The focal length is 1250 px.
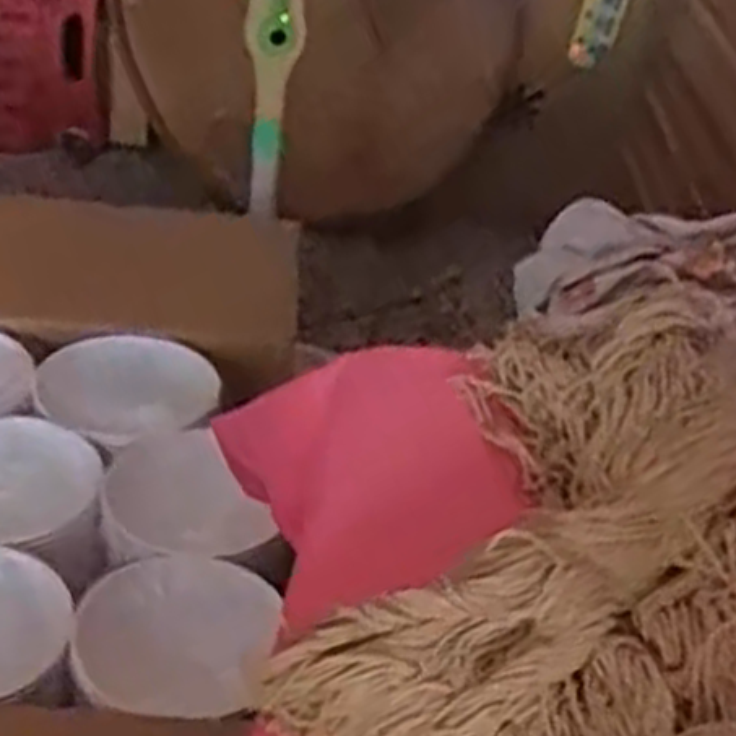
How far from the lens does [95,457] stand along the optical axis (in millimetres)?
1088

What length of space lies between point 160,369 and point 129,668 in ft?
1.253

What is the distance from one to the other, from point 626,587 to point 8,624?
587 millimetres

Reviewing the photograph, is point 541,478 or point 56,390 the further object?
point 56,390

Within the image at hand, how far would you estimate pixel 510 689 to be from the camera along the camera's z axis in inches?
17.95

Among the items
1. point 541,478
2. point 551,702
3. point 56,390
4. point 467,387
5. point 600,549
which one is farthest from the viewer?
point 56,390

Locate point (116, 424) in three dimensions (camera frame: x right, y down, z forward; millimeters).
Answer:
(-240, 55, 1190)

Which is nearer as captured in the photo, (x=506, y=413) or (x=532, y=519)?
(x=532, y=519)

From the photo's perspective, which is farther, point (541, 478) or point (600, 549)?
point (541, 478)

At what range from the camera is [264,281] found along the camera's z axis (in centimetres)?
167.4

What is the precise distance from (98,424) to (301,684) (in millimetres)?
745

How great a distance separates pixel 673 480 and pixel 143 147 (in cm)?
237.5

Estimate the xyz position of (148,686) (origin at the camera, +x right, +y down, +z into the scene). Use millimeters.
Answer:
(-160, 232, 888)

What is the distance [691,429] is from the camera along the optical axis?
1.853 ft

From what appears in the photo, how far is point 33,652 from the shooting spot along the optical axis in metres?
0.920

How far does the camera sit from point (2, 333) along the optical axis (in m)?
1.224

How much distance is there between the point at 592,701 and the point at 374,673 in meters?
0.083

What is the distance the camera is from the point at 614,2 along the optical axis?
2377 mm

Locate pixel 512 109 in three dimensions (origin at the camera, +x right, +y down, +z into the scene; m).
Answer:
(0.279, -0.494, 2.494)

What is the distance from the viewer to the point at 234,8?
2314 mm

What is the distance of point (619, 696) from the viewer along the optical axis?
1.481 ft

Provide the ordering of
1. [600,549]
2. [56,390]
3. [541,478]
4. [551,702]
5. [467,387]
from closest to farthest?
1. [551,702]
2. [600,549]
3. [541,478]
4. [467,387]
5. [56,390]
